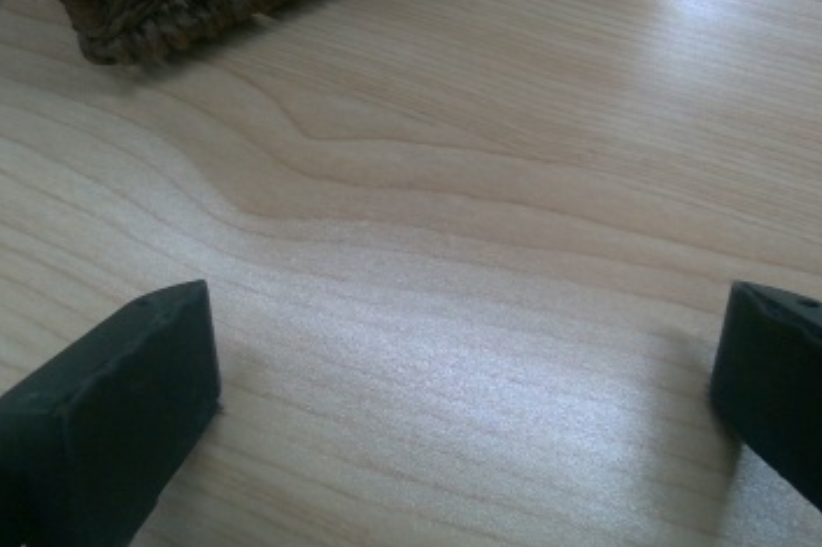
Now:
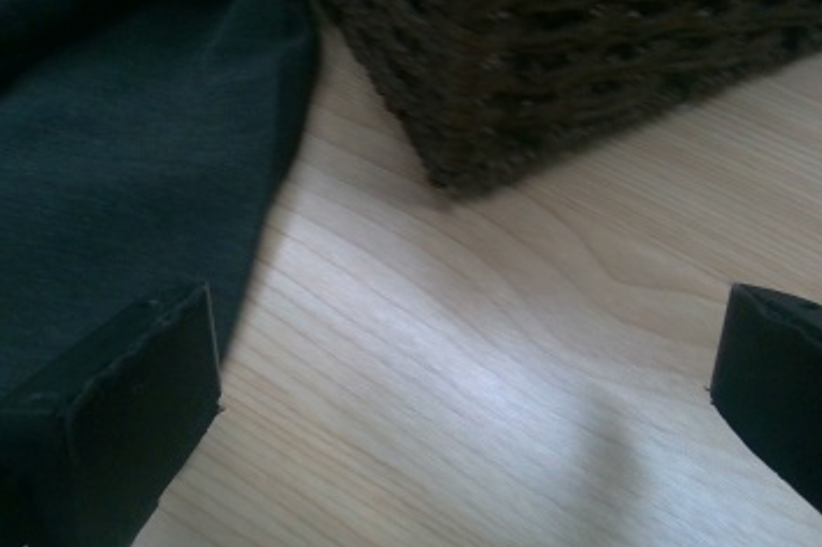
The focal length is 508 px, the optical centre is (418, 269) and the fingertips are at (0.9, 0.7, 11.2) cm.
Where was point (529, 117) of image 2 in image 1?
out of view
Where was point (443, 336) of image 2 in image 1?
[106, 222]
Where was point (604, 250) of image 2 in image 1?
[300, 110]
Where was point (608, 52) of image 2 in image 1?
out of view
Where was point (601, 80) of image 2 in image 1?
out of view
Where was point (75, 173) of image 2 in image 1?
out of view
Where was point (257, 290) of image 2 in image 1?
out of view
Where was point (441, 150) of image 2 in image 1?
[74, 10]
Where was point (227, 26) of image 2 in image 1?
out of view
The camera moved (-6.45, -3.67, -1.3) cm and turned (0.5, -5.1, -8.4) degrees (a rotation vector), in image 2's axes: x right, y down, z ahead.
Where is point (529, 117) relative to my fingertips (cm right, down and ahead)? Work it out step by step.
Same point in image 1: out of view, so can't triangulate
Estimated depth ≈ 13.2 cm
Right of the camera = (x - centre x) * depth / focal length = (529 - 418) * 13.2 / 508 = 2.9 cm
Down from the camera = (y - centre y) * depth / focal length = (117 - 269) * 13.2 / 508 = -3.9 cm
From the fingertips = (right, down, depth) - fingertips = (2.9, -3.9, 13.2) - (0.9, 0.7, 11.2) = (2.0, -4.6, 2.0) cm
Is that point where the fingertips would close? no
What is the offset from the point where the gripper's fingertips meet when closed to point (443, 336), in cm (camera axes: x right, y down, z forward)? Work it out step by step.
Same point in image 1: (106, 222)
Lens distortion: small
Without the rotation = (106, 222) rotated by (-0.5, 5.1, 8.4) degrees = (175, 189)
Parallax in x = 175 - 443 = -268 px
Pixels from centre = 175 - 418 = -243 px
Depth = (focal length * move right - pixels from centre * move ahead) / parallax = (508 * (-6.45) - (-243) * (-1.3)) / (-268) = (-3276.6 - 315.9) / (-268) = -3592.5 / (-268) = 13.4 cm
Right of the camera = (x - centre x) * depth / focal length = (443 - 418) * 13.4 / 508 = 0.7 cm
Down from the camera = (y - centre y) * depth / focal length = (336 - 269) * 13.4 / 508 = 1.8 cm
From the fingertips = (right, down, depth) - fingertips = (0.7, 1.8, 13.4) - (0.9, 0.7, 11.2) = (-0.2, 1.1, 2.2) cm
Is that point where the fingertips would close? no
